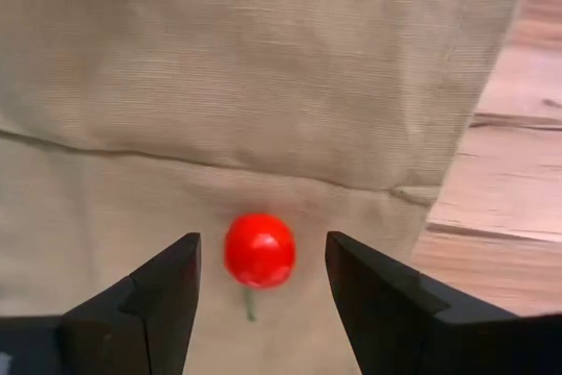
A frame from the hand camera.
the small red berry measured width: 2 cm
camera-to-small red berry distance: 11 cm
